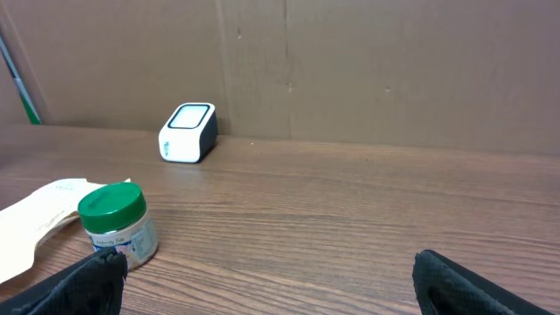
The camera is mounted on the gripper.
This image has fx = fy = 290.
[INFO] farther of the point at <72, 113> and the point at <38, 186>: The point at <72, 113>
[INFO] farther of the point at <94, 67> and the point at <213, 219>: The point at <94, 67>
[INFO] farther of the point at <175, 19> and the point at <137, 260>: The point at <175, 19>
